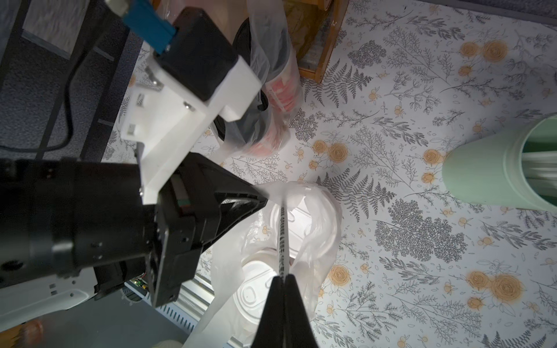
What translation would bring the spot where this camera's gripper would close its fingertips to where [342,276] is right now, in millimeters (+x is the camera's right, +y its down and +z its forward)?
(126, 144, 308)

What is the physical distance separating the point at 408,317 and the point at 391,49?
1.639 feet

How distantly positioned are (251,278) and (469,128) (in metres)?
0.460

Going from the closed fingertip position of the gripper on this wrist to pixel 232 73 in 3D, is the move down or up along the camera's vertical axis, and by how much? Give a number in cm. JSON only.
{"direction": "up", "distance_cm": 10.3}

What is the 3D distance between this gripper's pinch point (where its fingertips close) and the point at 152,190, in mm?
87

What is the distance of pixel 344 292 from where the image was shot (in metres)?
0.400

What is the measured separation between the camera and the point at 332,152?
16.59 inches

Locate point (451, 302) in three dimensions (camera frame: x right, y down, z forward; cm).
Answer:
(31.4, 21.8, 35.9)

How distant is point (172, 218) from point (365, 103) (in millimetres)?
419

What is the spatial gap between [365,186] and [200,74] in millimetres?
379

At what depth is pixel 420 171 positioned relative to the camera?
0.382 m

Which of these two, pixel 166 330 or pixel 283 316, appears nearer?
pixel 283 316

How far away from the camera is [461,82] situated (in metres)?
0.374

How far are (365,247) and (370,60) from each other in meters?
0.364

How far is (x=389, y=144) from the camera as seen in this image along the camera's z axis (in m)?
0.397

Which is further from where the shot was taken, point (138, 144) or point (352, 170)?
point (352, 170)

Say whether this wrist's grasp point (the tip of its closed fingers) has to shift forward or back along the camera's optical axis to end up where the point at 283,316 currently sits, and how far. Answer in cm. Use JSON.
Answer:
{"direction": "back", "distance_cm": 2.5}

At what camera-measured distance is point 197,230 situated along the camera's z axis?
0.389ft

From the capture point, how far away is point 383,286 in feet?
1.263

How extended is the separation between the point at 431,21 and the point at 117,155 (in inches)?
32.15

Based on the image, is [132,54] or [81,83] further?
[132,54]

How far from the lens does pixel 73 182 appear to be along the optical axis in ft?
0.329

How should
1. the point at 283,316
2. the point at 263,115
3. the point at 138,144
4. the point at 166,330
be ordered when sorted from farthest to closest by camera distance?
the point at 166,330
the point at 263,115
the point at 138,144
the point at 283,316

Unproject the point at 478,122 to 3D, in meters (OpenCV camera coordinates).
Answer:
(0.369, -0.093, 0.364)

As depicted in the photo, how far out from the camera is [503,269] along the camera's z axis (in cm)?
34.4

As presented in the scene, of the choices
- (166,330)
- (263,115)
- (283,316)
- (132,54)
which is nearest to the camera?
(283,316)

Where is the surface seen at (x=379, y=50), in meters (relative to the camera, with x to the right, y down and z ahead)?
(0.207, -0.245, 0.411)
